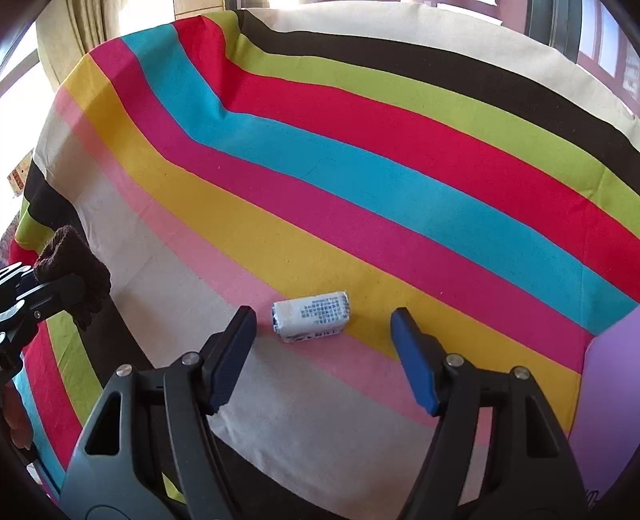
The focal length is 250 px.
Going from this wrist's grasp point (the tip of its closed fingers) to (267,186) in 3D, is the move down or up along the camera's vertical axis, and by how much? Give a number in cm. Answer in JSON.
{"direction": "up", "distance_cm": 8.9}

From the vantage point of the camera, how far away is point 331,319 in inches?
4.19

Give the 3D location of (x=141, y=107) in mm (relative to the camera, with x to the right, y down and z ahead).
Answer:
(-212, -167, 188)

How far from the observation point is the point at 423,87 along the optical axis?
0.586ft

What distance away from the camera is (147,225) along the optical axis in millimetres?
166

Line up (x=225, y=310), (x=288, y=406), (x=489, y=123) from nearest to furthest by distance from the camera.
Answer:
(x=288, y=406) < (x=225, y=310) < (x=489, y=123)

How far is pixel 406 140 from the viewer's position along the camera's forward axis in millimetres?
193

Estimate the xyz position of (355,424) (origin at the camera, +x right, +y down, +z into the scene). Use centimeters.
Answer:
(1.5, 8.0, 9.2)

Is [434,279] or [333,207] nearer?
[434,279]

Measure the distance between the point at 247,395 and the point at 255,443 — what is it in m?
0.025

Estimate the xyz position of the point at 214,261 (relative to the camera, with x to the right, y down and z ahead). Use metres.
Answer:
(-0.071, 0.006, 0.148)

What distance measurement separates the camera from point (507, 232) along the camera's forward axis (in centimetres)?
15.3

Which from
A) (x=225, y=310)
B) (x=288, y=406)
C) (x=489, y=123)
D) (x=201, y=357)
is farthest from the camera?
(x=489, y=123)

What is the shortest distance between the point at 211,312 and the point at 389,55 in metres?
0.271

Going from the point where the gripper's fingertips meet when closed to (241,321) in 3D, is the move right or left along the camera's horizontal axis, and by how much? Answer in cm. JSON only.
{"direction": "left", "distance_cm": 3.6}

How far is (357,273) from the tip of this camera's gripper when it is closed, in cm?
3.3

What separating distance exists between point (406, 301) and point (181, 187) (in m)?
0.203

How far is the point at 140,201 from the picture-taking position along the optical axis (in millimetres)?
181

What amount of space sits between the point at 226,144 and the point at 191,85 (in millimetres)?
107

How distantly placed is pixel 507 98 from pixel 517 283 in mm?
158

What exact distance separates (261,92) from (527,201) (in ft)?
0.997

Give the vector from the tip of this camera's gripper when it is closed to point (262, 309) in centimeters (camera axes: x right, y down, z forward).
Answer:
(-3.5, -0.5, 0.1)

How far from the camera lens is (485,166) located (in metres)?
0.168

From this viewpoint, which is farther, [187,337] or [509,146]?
[509,146]

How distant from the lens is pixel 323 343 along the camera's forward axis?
118 millimetres

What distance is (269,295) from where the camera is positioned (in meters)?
0.135

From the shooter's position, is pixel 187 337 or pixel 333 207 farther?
pixel 333 207
